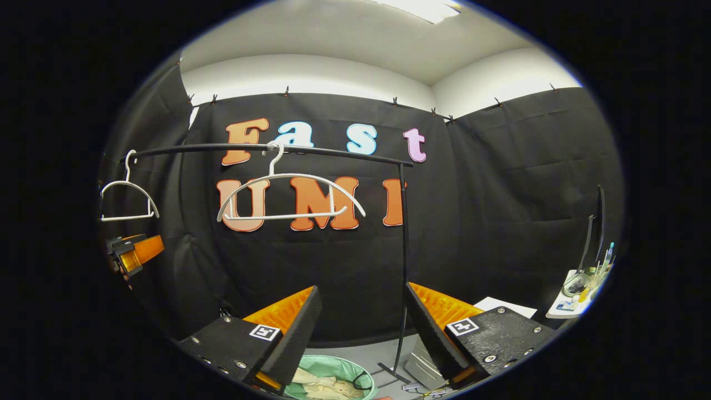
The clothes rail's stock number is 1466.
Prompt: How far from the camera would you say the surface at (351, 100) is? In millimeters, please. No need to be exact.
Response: 1068

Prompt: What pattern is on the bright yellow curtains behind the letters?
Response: The curtains are black and plain.

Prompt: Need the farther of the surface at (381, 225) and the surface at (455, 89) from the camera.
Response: surface at (455, 89)

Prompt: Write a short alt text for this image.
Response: Gripper fingers reach towards a clothes rail with white hangers in a black-curtained space.

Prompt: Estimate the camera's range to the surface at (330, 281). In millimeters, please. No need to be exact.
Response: 989

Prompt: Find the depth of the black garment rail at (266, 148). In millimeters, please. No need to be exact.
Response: 379

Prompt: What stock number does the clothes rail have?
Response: The clothes rail's stock number is 1466.

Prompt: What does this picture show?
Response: A fisheye view past two gripper fingers shows a black rail with pale hangers in front of black curtains decorated with colourful letters, with a green basket below.

